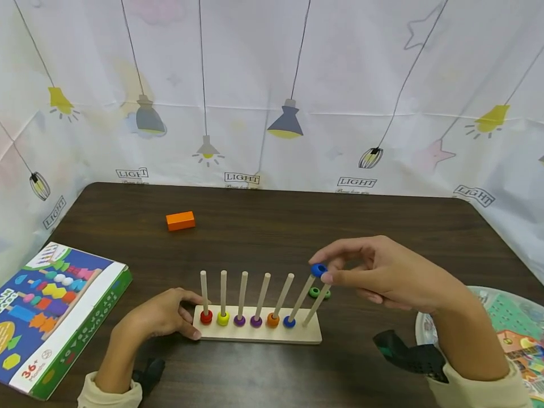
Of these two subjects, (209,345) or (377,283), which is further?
(209,345)

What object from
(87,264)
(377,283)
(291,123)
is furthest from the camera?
(291,123)

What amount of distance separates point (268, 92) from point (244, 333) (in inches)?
18.98

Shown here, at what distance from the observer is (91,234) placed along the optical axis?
1.875 feet

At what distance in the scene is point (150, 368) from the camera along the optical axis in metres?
0.383

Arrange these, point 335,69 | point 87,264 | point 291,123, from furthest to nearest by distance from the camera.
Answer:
point 291,123, point 335,69, point 87,264

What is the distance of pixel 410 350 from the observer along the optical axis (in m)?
0.323

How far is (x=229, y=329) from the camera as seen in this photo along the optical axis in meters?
0.447

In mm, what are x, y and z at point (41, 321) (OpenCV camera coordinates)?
(-351, 200, 376)

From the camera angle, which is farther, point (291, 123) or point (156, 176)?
point (156, 176)

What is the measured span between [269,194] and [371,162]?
0.276 metres

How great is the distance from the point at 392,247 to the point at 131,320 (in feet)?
1.080

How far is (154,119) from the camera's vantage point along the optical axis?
58.8 cm

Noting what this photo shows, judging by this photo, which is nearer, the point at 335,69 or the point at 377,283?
the point at 377,283

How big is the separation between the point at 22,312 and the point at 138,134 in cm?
45.1

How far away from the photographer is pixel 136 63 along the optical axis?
1.642 ft

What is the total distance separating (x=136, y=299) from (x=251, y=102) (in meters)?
0.482

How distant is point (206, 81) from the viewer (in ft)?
1.716

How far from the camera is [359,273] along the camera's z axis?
1.005 ft

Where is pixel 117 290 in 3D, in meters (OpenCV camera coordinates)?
(-0.274, 0.172, 0.461)

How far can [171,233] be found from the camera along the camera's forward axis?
23.72 inches

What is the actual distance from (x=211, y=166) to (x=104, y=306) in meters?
0.415

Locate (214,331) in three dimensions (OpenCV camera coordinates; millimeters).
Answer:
(-93, 229, 442)
